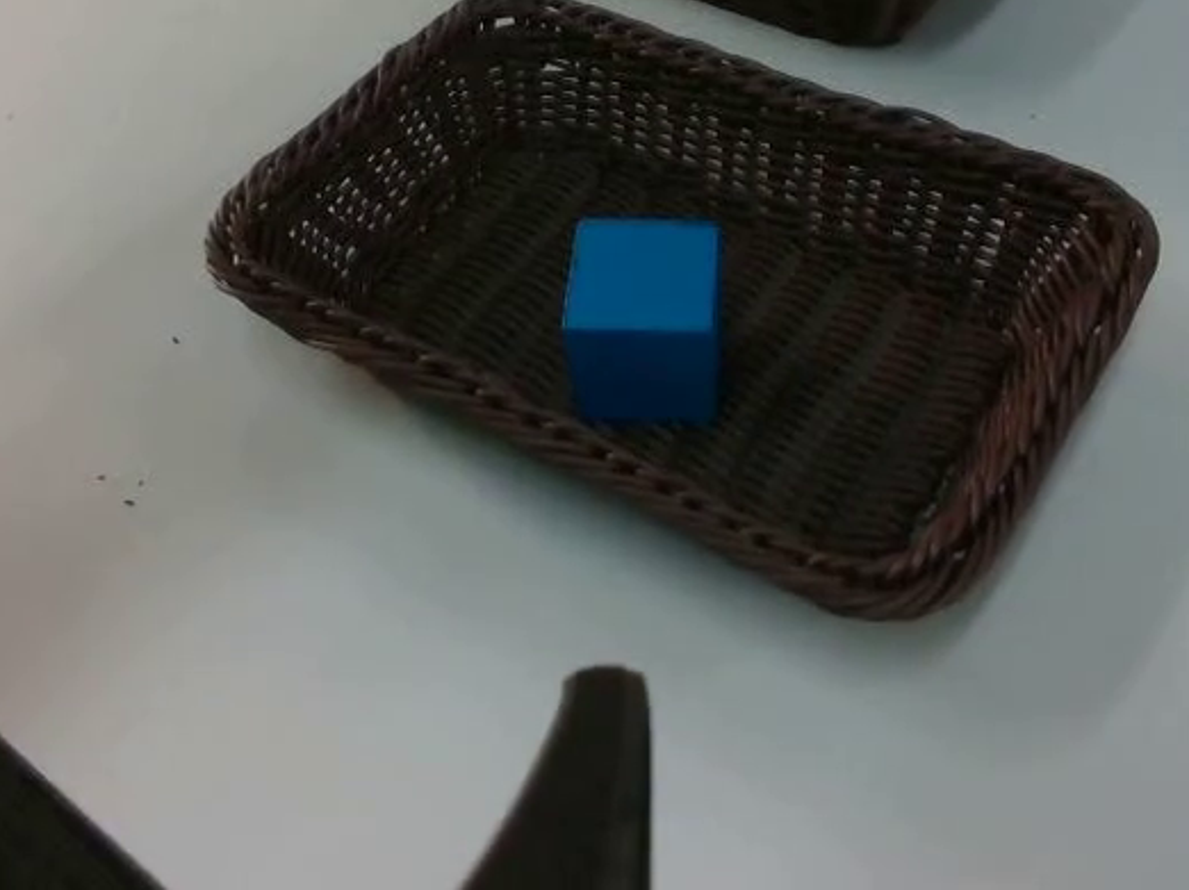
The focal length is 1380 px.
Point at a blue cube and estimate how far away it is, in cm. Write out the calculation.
Position in the image: (643, 299)
Opposite edges: (641, 219), (641, 422)
Apparent size = 422 - 219 = 203 px
Actual size ~ 7.0 cm
Distance from the camera = focal length * actual size / apparent size = 1380 * 7.0 / 203 = 47.6 cm
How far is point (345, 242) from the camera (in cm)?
53.0
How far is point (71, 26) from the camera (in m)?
0.684
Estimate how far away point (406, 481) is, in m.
0.488
